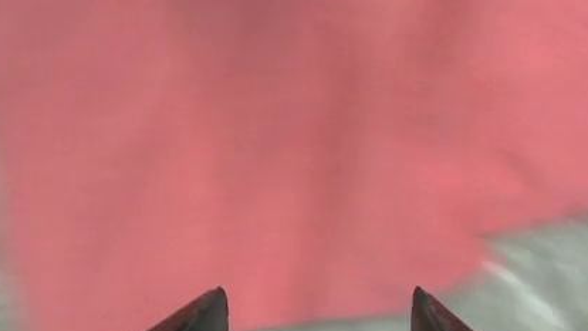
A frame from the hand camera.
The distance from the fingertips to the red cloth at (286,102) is 5.4 in.
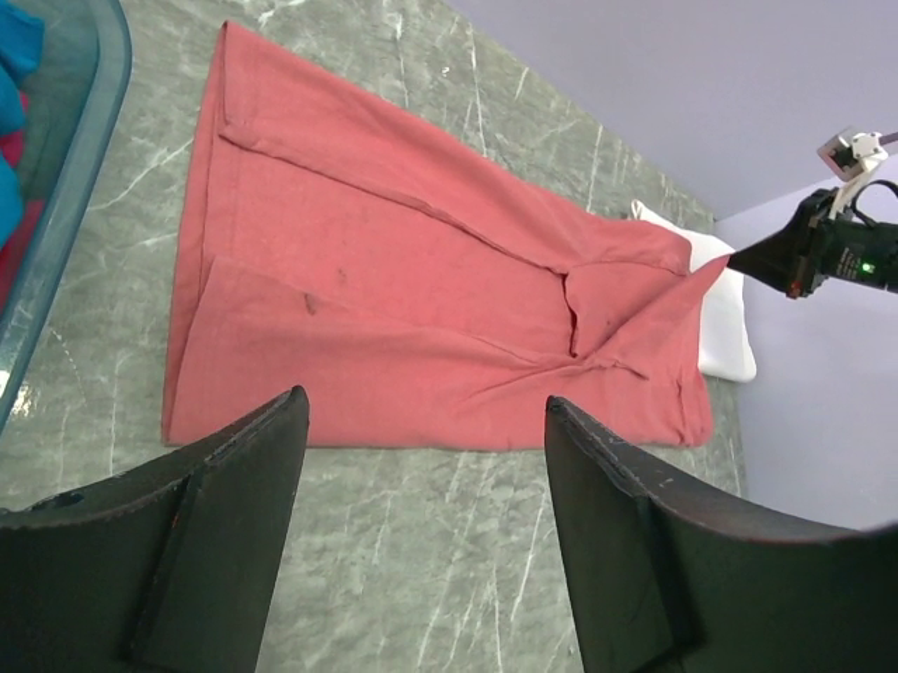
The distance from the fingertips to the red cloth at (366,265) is 11.8 in.
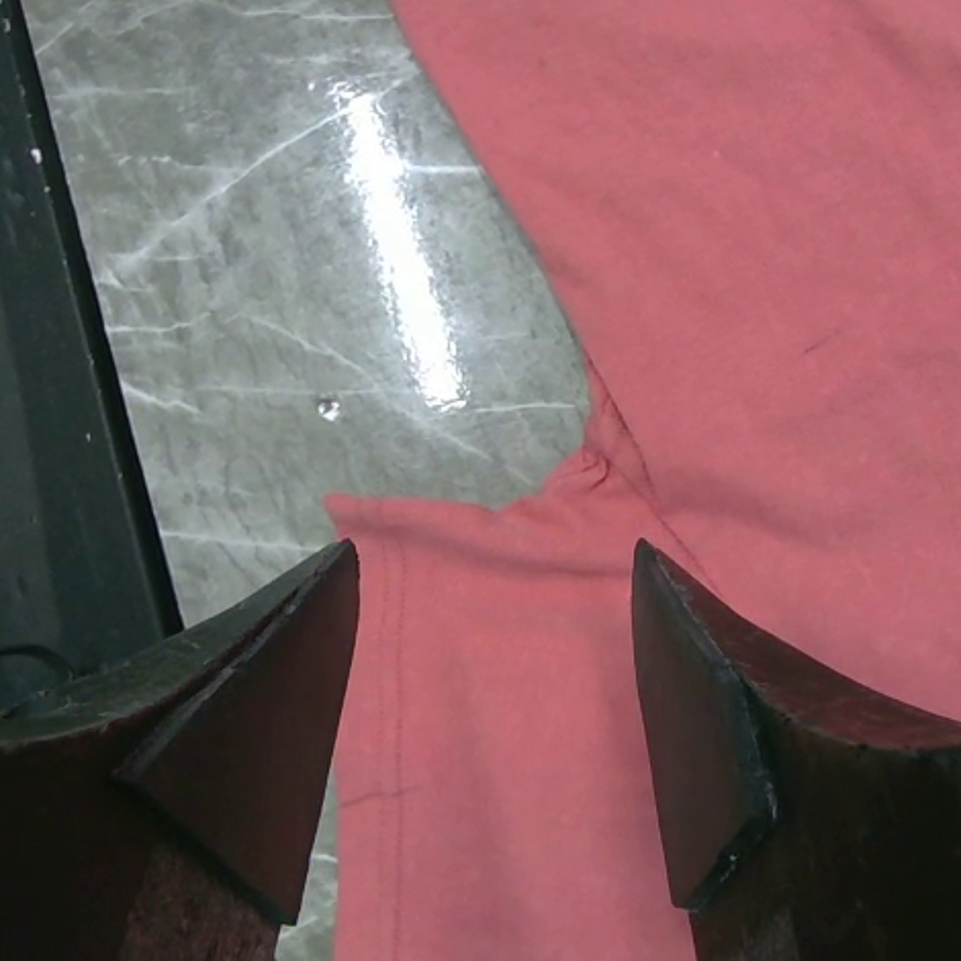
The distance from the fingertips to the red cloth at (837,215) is 6.1 in.
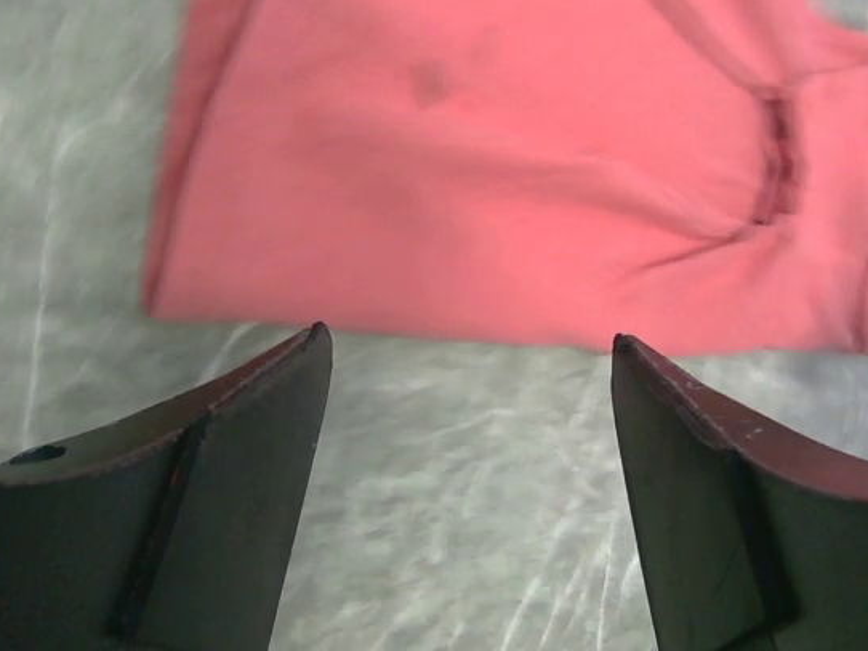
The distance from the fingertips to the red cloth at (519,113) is 6.6 in.
